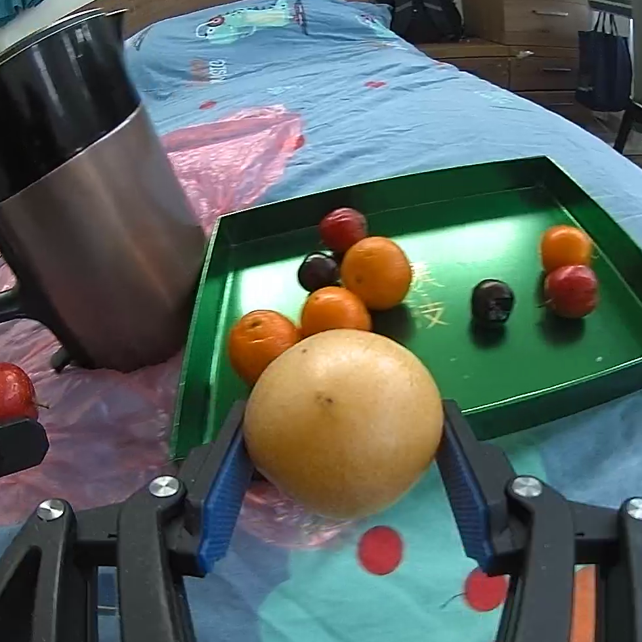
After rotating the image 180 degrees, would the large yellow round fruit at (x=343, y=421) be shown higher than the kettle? Yes
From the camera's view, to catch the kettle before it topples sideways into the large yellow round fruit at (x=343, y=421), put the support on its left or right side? Right
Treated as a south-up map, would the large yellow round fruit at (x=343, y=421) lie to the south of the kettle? No
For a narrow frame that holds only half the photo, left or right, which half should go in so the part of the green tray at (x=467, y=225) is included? Right
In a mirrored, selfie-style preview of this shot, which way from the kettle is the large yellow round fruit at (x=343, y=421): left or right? Left
